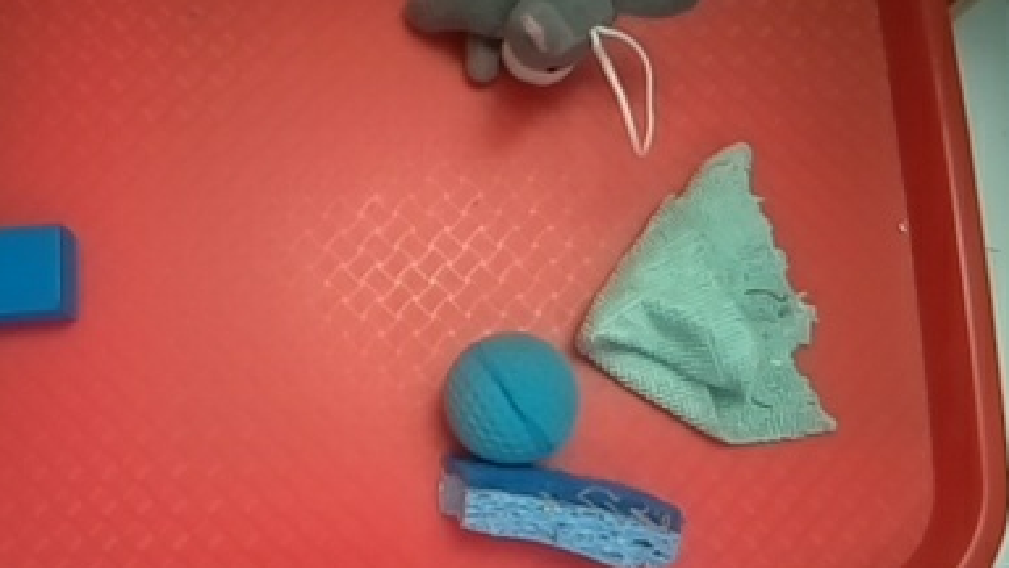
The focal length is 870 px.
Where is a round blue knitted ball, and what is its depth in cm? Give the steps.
Location: (511, 398)
Edges: (445, 399), (579, 399)
Size in pixels = 579 - 445 = 134 px
Actual size ≈ 3.9 cm
Distance from the camera = focal length × actual size / size in pixels = 870 × 3.9 / 134 = 25.3 cm
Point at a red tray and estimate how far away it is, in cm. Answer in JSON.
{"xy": [258, 80], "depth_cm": 29.2}
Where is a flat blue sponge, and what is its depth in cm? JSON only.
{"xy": [563, 514], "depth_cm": 25.4}
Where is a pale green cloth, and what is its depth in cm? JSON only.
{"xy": [716, 303], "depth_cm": 26.9}
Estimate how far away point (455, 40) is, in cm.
29.3
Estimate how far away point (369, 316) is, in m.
0.286
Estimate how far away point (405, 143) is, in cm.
29.0
